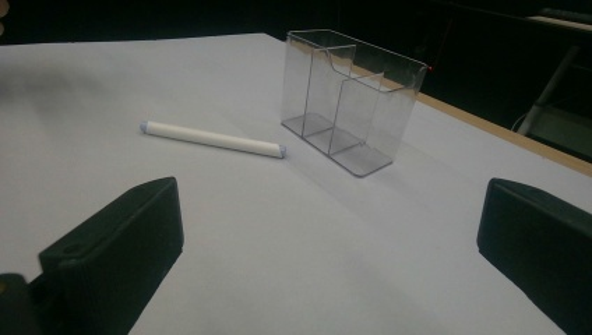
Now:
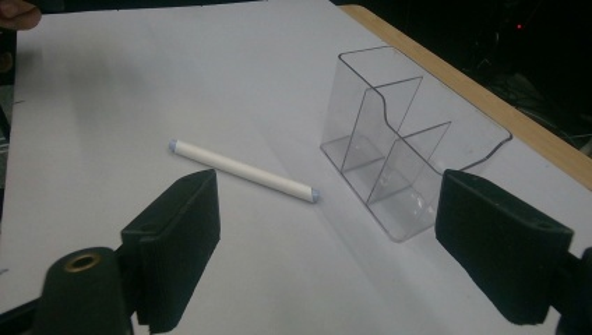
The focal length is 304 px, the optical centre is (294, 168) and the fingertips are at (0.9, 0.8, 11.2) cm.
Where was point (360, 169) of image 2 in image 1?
[318, 135]
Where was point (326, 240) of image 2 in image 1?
[298, 182]
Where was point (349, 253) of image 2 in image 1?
[321, 189]
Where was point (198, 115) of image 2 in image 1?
[164, 108]
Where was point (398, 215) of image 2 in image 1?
[357, 161]
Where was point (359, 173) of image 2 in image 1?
[318, 137]
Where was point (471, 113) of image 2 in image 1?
[397, 59]
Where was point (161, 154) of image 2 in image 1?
[131, 135]
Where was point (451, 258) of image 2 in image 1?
[408, 184]
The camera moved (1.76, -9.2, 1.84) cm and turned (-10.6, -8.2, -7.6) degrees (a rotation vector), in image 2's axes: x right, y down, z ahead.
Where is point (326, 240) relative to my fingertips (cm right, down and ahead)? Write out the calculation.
Match in image 1: (298, 182)
Lens distortion: small
With the camera's turn undone = (298, 182) rotated by (10.6, 8.2, 7.6) degrees = (344, 129)
Disparity in y = 129 - 240 = -111 px
Pixels from centre = 129 - 168 = -39 px
Depth = (focal length · move down - pixels from centre · move ahead) / disparity = (304 · (-9.2) - (-39) · 1.84) / (-111) = (-2796.8 - (-71.76)) / (-111) = -2725.04 / (-111) = 24.5 cm
Right of the camera = (x - centre x) · depth / focal length = (326 - 294) · 24.5 / 304 = 2.6 cm
Down from the camera = (y - centre y) · depth / focal length = (240 - 168) · 24.5 / 304 = 5.8 cm
Offset = (right, down, depth) - fingertips = (2.6, 5.8, 24.5) - (0.9, 0.8, 11.2) = (1.7, 5.0, 13.3) cm
Between the fingers? no
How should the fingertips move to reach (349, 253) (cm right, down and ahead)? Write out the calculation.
Match in image 1: (321, 189)
Lens distortion: small
With the camera's turn undone = (321, 189) rotated by (10.6, 8.2, 7.6) degrees = (367, 139)
Disparity in y = 139 - 253 = -114 px
Pixels from centre = 139 - 168 = -29 px
Depth = (focal length · move down - pixels from centre · move ahead) / disparity = (304 · (-9.2) - (-29) · 1.84) / (-114) = (-2796.8 - (-53.36)) / (-114) = -2743.44 / (-114) = 24.1 cm
Right of the camera = (x - centre x) · depth / focal length = (349 - 294) · 24.1 / 304 = 4.4 cm
Down from the camera = (y - centre y) · depth / focal length = (253 - 168) · 24.1 / 304 = 6.7 cm
Offset = (right, down, depth) - fingertips = (4.4, 6.7, 24.1) - (0.9, 0.8, 11.2) = (3.5, 5.9, 12.9) cm
Between the fingers? no
